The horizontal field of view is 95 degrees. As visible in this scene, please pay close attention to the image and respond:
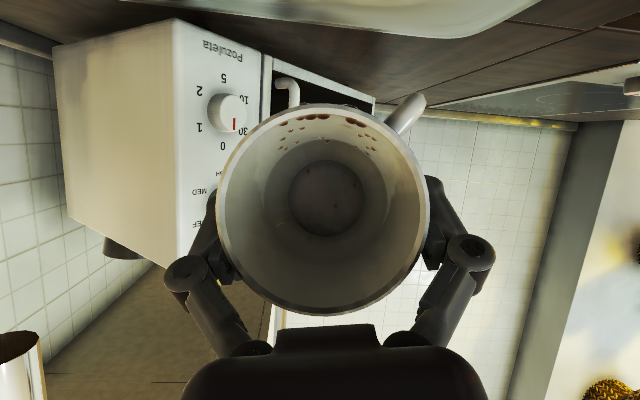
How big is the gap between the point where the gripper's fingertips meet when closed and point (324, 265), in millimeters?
31

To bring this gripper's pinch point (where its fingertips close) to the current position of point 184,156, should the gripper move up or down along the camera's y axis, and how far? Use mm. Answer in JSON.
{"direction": "up", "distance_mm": 43}

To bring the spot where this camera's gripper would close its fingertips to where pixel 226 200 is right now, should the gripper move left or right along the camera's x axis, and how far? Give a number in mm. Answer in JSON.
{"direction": "left", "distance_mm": 32}

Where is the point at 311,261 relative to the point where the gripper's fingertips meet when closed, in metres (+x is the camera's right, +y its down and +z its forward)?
(-0.005, 0.027, 0.015)

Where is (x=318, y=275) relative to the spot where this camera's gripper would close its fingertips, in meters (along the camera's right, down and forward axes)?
(-0.002, 0.030, 0.001)

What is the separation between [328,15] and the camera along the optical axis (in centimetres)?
26.1

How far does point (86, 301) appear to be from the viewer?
562 mm

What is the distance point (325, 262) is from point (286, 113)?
0.237 ft

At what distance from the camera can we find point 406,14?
245 mm

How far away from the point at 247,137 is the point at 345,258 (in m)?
0.072

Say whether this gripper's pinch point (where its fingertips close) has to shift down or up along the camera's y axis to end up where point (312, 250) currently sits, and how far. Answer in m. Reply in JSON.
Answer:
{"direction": "down", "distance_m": 0.023}

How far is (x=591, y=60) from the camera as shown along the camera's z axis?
32.6 cm

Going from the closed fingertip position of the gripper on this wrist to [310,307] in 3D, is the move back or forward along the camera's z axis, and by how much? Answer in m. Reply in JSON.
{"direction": "back", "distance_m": 0.024}

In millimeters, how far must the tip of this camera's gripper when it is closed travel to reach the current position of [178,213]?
227

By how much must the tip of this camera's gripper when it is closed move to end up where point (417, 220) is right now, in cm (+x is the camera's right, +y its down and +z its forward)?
(2.9, 0.6, -2.6)

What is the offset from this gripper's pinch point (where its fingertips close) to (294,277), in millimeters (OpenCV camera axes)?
(-11, 29, -6)

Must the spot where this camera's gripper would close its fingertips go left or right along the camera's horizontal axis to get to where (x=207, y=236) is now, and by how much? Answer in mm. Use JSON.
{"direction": "left", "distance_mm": 39}

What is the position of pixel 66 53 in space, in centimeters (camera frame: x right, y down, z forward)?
(-33.1, -19.2, 38.8)

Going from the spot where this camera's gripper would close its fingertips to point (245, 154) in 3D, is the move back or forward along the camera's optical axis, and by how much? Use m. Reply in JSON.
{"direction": "back", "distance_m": 0.024}

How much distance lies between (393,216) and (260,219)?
0.056 meters
